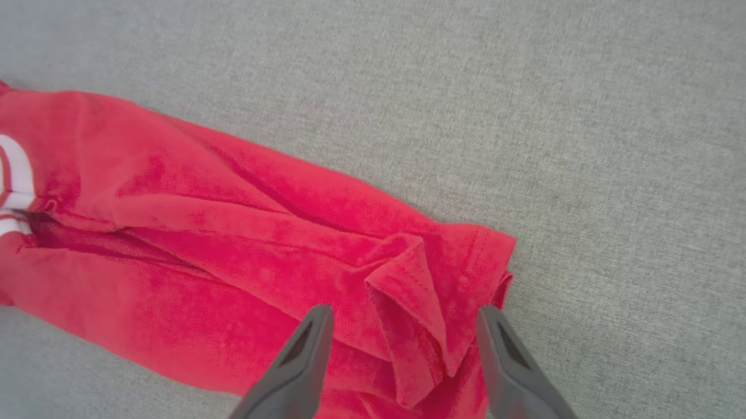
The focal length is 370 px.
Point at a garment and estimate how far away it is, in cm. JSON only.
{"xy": [218, 229], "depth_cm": 17.2}
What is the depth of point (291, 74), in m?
0.222
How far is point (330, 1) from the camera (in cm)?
23.4
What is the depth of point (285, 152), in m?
0.208
